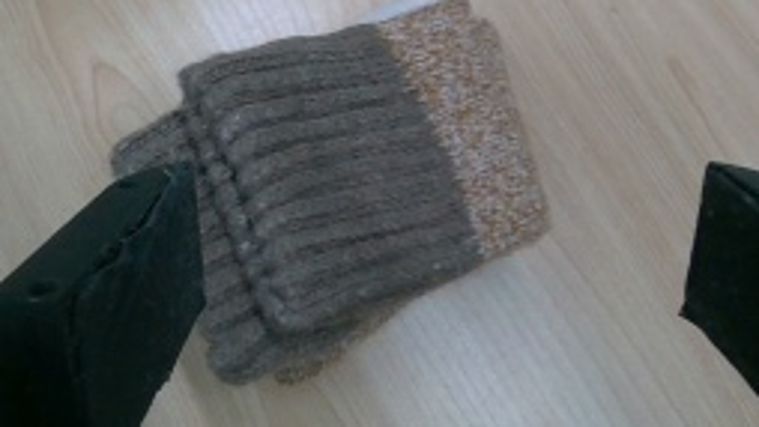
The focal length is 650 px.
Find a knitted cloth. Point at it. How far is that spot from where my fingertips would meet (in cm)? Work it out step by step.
Where the fingertips would meet: pixel (441, 204), depth: about 11.2 cm
Knitted cloth: pixel (351, 132), depth: about 19.4 cm
Ahead = object depth - fingertip depth = 19.4 - 11.2 = 8.2 cm
Right of the fingertips: about -2.0 cm
Down from the fingertips: about -1.5 cm
Straight-line distance = sqrt(ahead^2 + right^2 + down^2) = sqrt(8.2^2 + (-2.0)^2 + (-1.5)^2) = 8.6 cm
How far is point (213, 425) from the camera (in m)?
0.228
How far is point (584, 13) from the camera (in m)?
0.300
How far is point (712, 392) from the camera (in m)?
0.259
